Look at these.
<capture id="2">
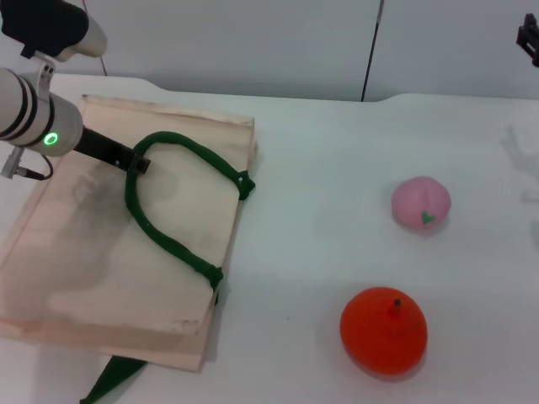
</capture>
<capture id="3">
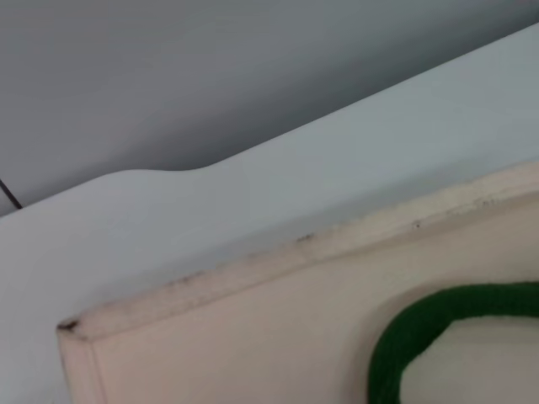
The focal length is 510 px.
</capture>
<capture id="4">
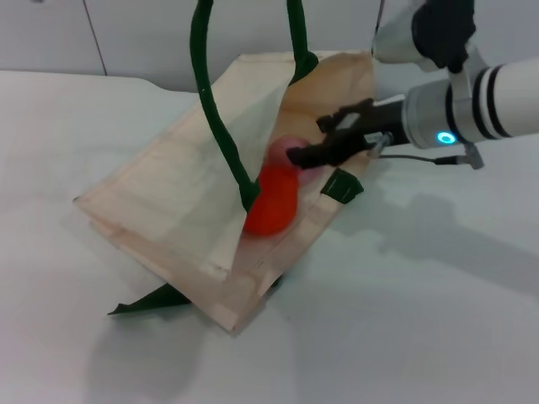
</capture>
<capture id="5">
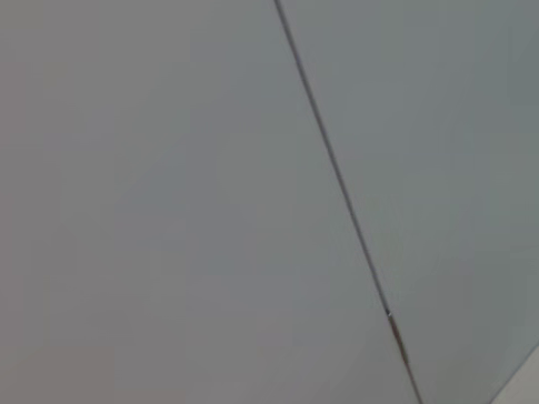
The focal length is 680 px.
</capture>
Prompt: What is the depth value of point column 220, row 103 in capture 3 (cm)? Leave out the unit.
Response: 31.5

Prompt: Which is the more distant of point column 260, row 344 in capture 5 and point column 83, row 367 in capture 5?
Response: point column 260, row 344 in capture 5

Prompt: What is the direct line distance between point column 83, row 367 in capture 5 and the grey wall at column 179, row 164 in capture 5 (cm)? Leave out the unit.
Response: 10.7

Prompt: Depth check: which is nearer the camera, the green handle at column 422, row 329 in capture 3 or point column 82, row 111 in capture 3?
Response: green handle at column 422, row 329 in capture 3

